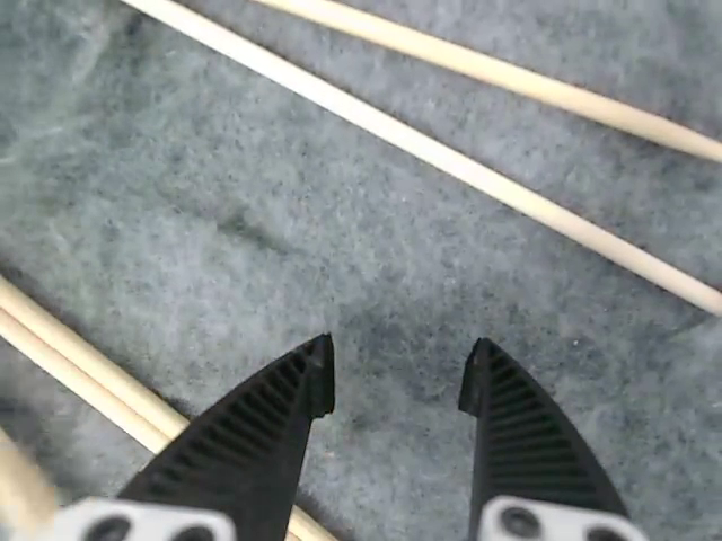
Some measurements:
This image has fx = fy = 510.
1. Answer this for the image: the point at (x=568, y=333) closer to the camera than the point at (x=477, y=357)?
no
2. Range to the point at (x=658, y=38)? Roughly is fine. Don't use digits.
thirteen centimetres
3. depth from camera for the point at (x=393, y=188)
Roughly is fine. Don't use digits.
thirteen centimetres
